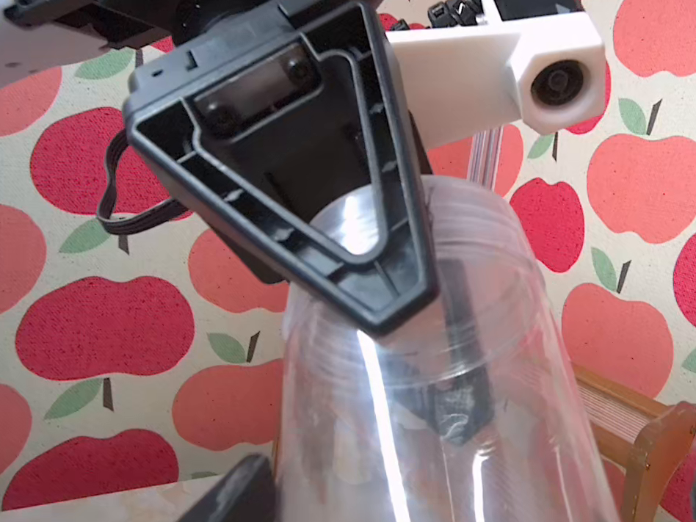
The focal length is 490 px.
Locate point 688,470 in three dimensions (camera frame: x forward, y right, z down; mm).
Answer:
(505, 382, 225)

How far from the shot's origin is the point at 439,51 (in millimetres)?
143

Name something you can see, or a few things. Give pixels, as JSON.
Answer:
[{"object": "jar", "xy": [440, 463]}]

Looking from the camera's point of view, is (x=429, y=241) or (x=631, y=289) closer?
(x=429, y=241)

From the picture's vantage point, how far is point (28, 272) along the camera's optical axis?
74.2 cm

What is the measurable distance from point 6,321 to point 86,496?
10.05 inches

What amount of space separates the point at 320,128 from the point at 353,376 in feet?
0.187

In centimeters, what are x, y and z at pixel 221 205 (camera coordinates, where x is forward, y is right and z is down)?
(10.8, -2.4, -1.1)

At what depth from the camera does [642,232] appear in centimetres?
57.9

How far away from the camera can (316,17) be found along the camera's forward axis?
12.8cm

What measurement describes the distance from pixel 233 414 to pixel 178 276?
224mm

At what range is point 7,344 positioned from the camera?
75.9cm

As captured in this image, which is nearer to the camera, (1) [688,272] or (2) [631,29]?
(1) [688,272]

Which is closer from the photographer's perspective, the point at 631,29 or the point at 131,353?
the point at 631,29

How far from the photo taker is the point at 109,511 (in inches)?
29.58

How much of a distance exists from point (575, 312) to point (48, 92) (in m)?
0.735

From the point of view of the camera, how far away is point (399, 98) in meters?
0.111

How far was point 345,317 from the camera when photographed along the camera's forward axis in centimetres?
9.2
